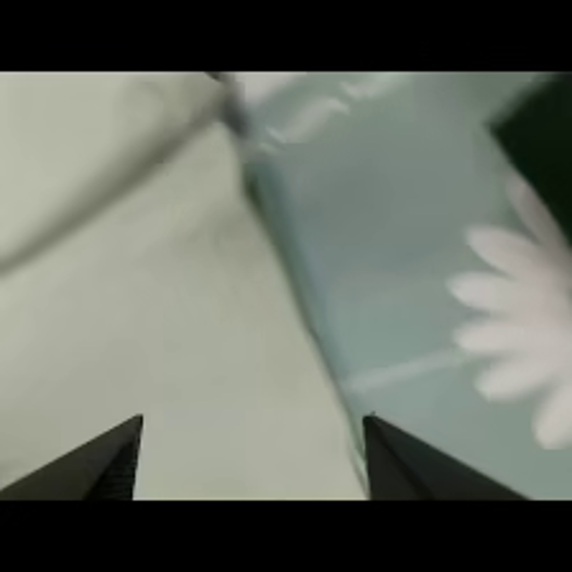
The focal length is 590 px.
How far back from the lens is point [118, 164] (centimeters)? around 30.3 centimeters
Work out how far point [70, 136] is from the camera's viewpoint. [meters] around 0.316 meters
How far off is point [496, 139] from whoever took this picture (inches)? around 8.1 inches
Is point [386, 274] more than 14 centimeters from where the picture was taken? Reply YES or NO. YES
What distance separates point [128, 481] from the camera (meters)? around 0.179 meters
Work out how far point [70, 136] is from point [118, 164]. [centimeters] around 3.7 centimeters
